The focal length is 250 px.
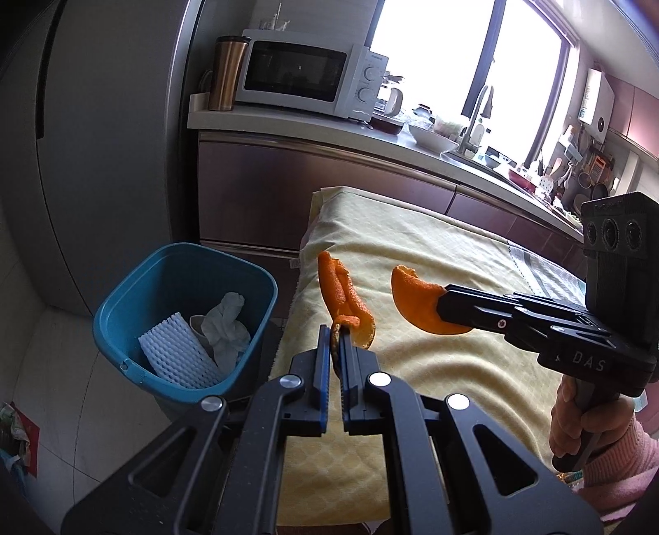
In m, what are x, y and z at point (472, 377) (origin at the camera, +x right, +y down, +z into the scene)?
(0.130, 0.103, 0.193)

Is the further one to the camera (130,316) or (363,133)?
(363,133)

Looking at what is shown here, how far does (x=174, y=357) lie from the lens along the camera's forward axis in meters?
0.26

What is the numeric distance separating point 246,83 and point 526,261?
2.851 ft

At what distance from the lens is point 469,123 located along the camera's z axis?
960mm

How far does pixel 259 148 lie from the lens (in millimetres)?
531

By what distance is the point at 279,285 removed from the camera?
829mm

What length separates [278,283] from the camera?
818 mm

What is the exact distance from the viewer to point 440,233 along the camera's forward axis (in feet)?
1.34

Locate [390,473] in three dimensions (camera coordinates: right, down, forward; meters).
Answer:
(0.015, 0.053, 0.047)

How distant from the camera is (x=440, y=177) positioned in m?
0.64

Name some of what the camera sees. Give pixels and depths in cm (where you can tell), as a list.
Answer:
- microwave [308,73]: 56.7 cm
- yellow-clothed table [431,370]: 19.1 cm
- blue trash bin [181,316]
- copper tumbler [227,71]: 42.4 cm
- grey fridge [107,144]
- long curled orange peel [344,295]: 15.3 cm

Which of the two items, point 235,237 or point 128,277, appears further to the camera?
point 235,237

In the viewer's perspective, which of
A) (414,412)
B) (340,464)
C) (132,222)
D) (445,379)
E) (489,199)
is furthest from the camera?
(489,199)

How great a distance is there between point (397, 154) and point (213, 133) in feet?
1.49

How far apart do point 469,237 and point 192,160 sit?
26.57 inches

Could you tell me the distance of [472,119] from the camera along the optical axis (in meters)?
0.94

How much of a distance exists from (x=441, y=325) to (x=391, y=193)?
571 millimetres
